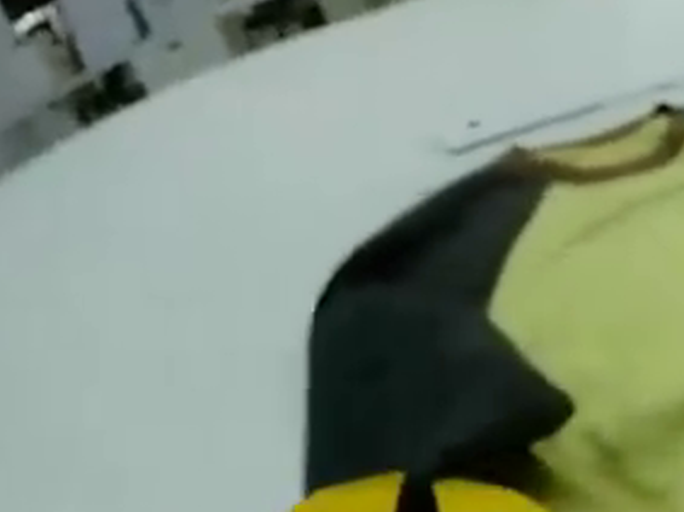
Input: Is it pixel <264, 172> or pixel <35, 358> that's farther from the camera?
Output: pixel <264, 172>
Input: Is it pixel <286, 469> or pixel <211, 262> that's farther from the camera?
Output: pixel <211, 262>
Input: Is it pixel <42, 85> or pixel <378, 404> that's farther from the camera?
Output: pixel <42, 85>
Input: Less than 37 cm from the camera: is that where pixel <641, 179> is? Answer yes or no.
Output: yes
